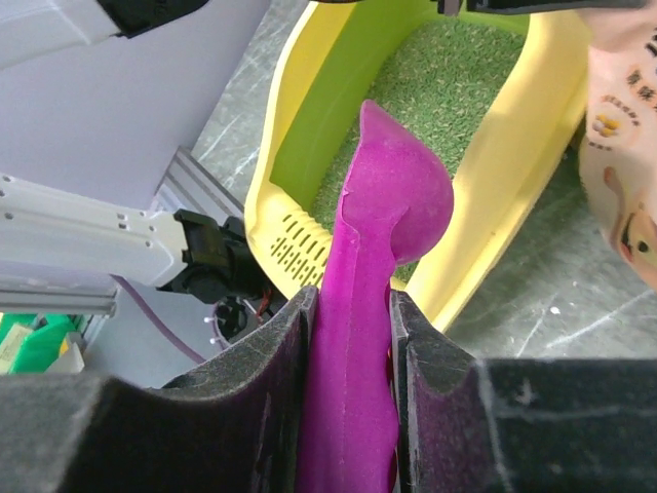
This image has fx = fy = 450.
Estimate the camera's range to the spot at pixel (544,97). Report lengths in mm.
About 297 mm.
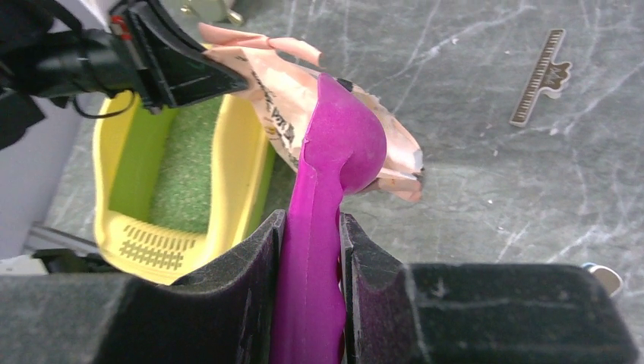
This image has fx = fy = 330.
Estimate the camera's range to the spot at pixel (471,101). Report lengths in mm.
About 474 mm.
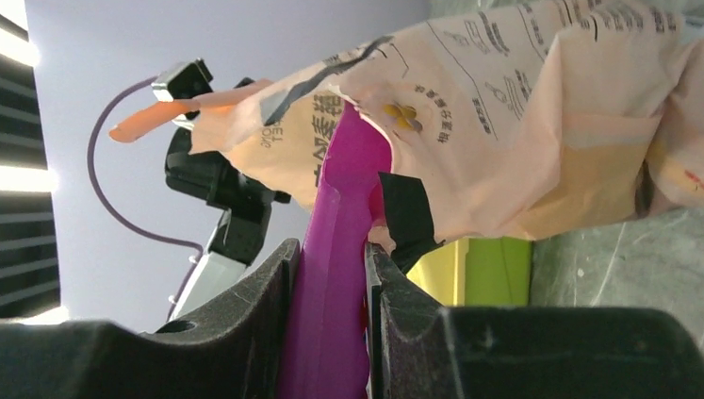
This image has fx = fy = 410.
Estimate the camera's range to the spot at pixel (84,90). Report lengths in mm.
About 896 mm.
